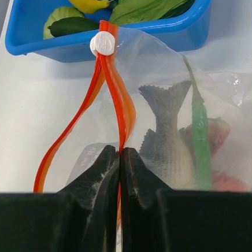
In camera coordinates, the point at column 163, row 9 has a depth of 14.4 inches.
In camera coordinates, the point at column 194, row 45 has a depth of 15.6 inches.
In camera coordinates, the point at column 61, row 49 has a depth of 17.7 inches.
In camera coordinates, the point at column 251, row 52 has a depth of 14.4 inches.
In camera coordinates, the point at column 30, row 144 has a depth of 22.3 inches.
In camera coordinates, the point at column 79, row 185 has a depth of 3.5 inches.
